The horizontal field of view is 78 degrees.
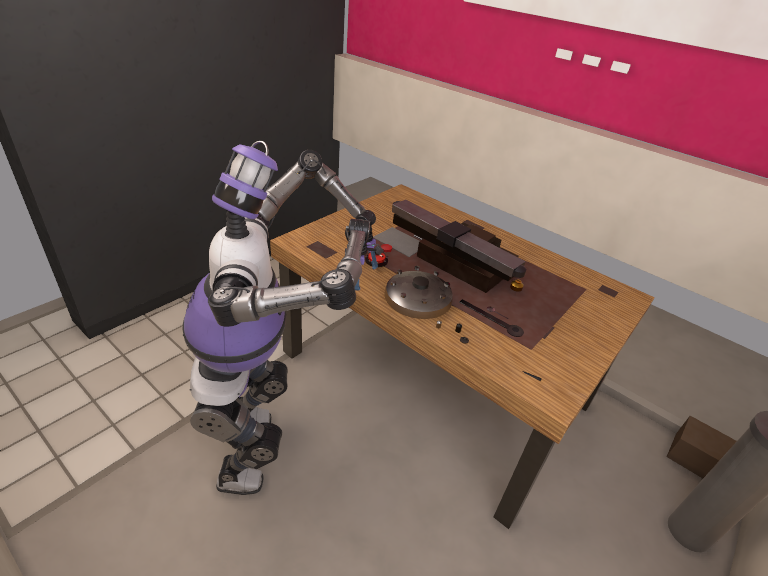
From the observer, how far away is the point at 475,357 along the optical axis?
1817 millimetres

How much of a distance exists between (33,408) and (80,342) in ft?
1.537

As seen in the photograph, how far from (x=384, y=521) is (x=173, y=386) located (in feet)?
4.304

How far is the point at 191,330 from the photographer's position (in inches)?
63.67

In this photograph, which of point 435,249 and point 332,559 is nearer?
point 332,559

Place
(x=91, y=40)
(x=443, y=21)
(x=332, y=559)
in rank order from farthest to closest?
(x=443, y=21)
(x=91, y=40)
(x=332, y=559)

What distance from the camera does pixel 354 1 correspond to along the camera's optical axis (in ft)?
9.952

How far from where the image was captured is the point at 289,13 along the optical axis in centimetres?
277.8

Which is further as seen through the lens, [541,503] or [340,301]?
[541,503]

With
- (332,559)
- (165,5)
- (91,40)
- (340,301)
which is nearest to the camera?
(340,301)

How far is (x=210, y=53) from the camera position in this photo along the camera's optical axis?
99.56 inches

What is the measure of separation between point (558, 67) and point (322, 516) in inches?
95.48

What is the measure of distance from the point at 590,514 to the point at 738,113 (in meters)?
1.873

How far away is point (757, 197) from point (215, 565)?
105.56 inches

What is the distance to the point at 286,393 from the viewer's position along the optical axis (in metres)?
2.575

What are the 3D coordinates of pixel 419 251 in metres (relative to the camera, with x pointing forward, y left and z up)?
(2.311, -0.173, 0.178)

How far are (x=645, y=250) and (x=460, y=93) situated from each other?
1.307 m

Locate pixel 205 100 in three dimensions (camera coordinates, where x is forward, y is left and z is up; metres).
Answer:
(2.627, 0.987, 1.037)

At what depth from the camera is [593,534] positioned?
210.9cm

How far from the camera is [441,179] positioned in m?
3.027

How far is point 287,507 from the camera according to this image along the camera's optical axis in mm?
2078

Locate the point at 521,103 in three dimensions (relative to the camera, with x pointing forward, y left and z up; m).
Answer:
(2.602, -0.753, 1.011)

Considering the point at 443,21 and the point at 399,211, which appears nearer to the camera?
the point at 399,211
